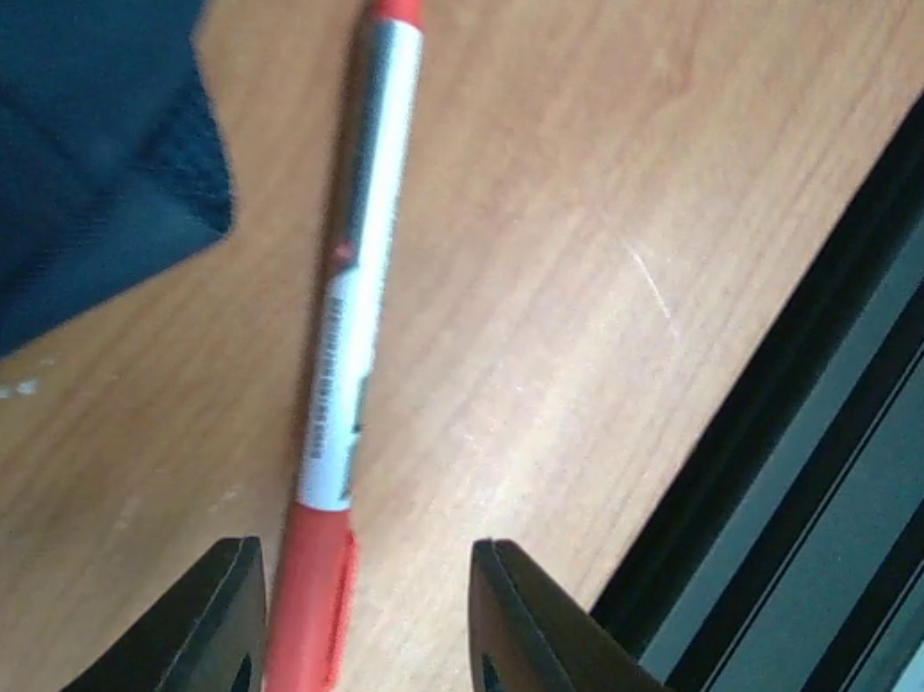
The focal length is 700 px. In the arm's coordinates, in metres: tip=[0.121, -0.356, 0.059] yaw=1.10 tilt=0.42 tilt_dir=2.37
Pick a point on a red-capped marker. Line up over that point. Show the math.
Red-capped marker: at (318, 559)
Spot straight below the gripper: (345, 506)
Gap right in the image ≈ -0.005 m
Gap up in the image ≈ -0.010 m
Image right, in the arm's axes = (cos(yaw), sin(yaw)) = (cos(1.10), sin(1.10)) = (0.454, 0.891)
Image up, in the arm's axes = (-sin(yaw), cos(yaw)) = (-0.891, 0.454)
Move = gap right · image right + gap up · image up = -0.005 · (0.454, 0.891) + (-0.010) · (-0.891, 0.454) = (0.007, -0.009) m
Target = tip + move = (0.121, -0.356) + (0.007, -0.009) = (0.128, -0.365) m
Distance to move = √(0.007² + (-0.009)²) = 0.011 m
Lined up already (within 0.02 m)? 0.011 < 0.02, so yes
